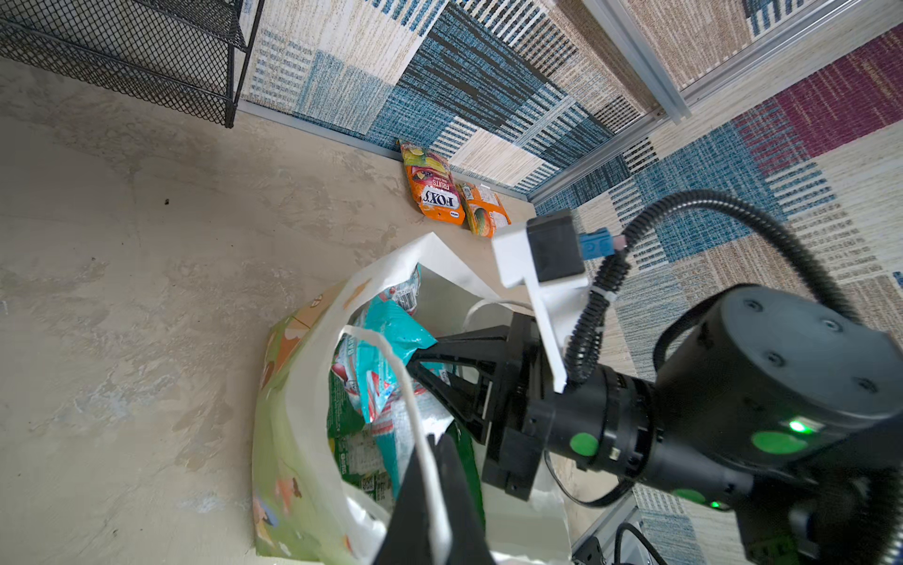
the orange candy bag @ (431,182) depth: 610 millimetres
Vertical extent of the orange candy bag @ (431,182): 35 millimetres
